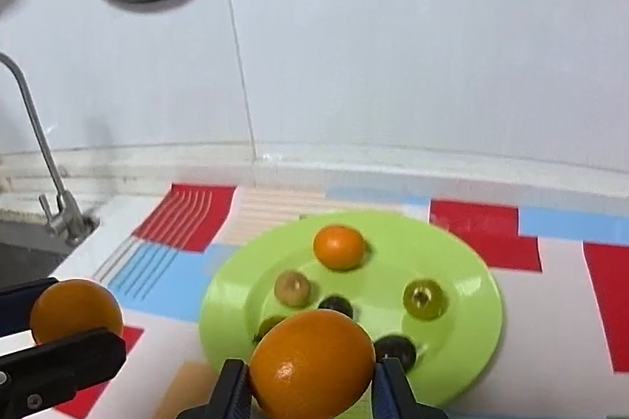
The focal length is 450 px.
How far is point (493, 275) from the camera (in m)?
0.345
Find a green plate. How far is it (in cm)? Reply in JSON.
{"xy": [406, 248], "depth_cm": 36.5}
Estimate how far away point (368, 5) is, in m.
0.338
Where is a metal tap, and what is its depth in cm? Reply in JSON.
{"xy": [66, 222], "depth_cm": 46.4}
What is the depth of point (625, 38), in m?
0.276
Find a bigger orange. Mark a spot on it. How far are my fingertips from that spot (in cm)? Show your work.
Where the fingertips would meet: at (314, 373), depth ~ 12.9 cm
Bigger orange: at (310, 368), depth ~ 10.5 cm
Forward = object depth - fingertip depth = 10.5 - 12.9 = -2.4 cm
Right of the fingertips ~ -0.1 cm
Down from the fingertips ~ -0.8 cm
Distance = sqrt(forward**2 + right**2 + down**2) = sqrt((-2.4)**2 + (-0.1)**2 + (-0.8)**2) = 2.5 cm
